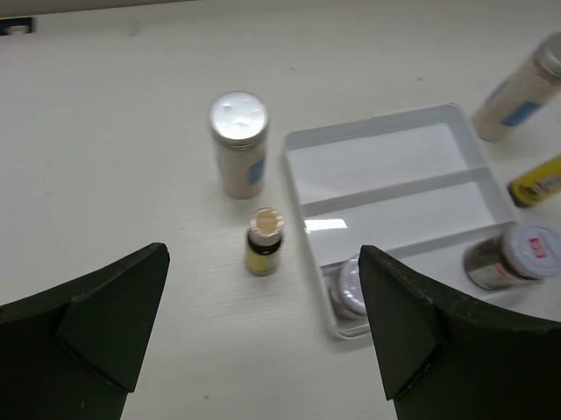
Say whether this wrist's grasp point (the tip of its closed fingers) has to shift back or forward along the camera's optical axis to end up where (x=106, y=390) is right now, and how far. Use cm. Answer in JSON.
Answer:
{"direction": "back", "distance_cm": 5.1}

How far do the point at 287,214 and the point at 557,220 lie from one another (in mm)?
377

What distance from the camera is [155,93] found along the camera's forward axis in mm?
499

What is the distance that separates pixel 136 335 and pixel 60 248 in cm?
37.1

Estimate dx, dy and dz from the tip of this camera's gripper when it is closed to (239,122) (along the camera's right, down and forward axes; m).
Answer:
(-0.027, -0.102, 0.174)

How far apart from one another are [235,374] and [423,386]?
345mm

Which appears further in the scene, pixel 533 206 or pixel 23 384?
pixel 533 206

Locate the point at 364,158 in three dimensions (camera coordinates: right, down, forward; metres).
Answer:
(0.127, -0.077, 0.482)

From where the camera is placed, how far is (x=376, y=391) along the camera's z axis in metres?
0.39

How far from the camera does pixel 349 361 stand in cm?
40.1

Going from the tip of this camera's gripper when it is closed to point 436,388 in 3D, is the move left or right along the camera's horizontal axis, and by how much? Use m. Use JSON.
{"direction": "right", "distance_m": 0.042}

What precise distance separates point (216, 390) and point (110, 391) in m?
0.32

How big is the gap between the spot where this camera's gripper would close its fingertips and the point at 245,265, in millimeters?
272

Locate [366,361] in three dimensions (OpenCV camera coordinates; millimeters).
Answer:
(109, 175, 402)

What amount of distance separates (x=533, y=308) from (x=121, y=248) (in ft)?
1.73

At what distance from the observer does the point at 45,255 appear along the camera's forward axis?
41.7 centimetres

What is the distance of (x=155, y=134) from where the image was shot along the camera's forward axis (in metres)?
0.48

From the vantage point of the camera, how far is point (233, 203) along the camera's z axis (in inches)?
17.86

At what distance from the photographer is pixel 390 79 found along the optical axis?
0.54 meters

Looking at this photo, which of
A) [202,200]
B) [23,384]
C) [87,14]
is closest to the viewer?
[23,384]

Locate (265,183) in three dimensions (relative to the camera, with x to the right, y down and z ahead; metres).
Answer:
(-0.012, -0.041, 0.466)

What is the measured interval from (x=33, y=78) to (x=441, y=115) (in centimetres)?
60.2

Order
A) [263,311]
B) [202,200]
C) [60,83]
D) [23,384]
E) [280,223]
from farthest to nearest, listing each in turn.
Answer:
[60,83] > [202,200] > [263,311] > [280,223] > [23,384]

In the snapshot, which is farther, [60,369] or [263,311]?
[263,311]

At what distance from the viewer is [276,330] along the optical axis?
0.41 m

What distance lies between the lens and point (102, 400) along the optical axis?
9.7 cm

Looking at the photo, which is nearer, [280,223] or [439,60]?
[280,223]
